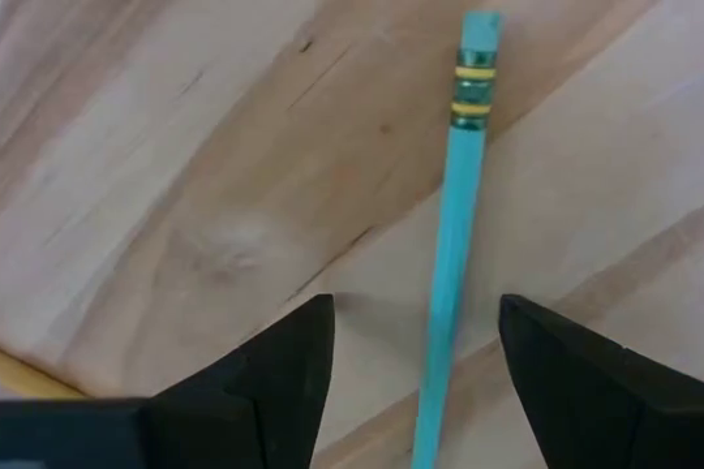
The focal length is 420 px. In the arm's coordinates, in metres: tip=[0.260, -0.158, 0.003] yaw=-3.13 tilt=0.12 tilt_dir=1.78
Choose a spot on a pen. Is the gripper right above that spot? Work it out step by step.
Pen: pixel (453, 248)
Where the gripper would land: (413, 275)
Offset right in the picture ≈ 0.008 m
Offset up in the picture ≈ 0.015 m
Picture right, in the arm's axes = (cos(yaw), sin(yaw)) = (cos(-3.13), sin(-3.13)) = (-1.000, -0.012)
Picture up, in the arm's axes = (-sin(yaw), cos(yaw)) = (0.012, -1.000)
Move = offset right × picture right + offset up × picture up = 0.008 × (-1.000, -0.012) + 0.015 × (0.012, -1.000) = (-0.008, -0.015) m
Goal = tip + move = (0.260, -0.158) + (-0.008, -0.015) = (0.252, -0.173) m
Length of the move = √((-0.008)² + (-0.015)²) = 0.017 m
Lined up (within 0.02 m)? 0.017 < 0.02, so yes
